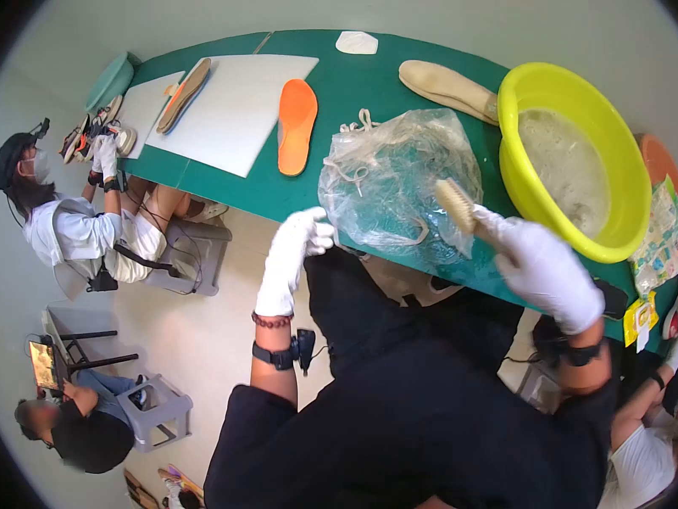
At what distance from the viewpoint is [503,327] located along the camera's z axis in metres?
0.52

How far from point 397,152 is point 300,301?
43.6cm

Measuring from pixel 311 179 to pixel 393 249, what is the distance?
21.2 cm

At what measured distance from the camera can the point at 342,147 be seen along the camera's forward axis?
46.6 cm

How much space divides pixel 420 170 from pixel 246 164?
0.38 metres

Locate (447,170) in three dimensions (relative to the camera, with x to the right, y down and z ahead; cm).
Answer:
(21.0, -16.4, 45.7)

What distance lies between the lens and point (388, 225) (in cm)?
46.9

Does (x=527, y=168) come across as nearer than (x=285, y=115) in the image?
Yes

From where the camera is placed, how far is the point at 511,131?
0.927 feet

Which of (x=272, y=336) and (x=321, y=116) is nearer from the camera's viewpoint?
(x=272, y=336)

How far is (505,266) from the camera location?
247mm

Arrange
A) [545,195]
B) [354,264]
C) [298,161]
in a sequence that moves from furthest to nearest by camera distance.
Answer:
[354,264]
[298,161]
[545,195]

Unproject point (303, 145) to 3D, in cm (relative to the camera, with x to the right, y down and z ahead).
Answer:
(-7.5, -22.3, 50.0)

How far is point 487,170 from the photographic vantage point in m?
0.45

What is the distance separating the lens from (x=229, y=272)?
132.8cm

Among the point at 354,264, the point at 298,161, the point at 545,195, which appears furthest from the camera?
the point at 354,264

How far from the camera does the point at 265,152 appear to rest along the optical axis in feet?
1.74

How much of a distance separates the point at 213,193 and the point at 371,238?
14.99 inches

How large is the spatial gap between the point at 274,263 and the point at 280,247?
0.082ft

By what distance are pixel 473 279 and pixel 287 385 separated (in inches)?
14.85

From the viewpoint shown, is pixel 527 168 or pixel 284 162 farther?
pixel 284 162

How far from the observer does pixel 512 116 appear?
280mm

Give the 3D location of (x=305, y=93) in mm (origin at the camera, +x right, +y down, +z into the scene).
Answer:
(-81, -362, 503)
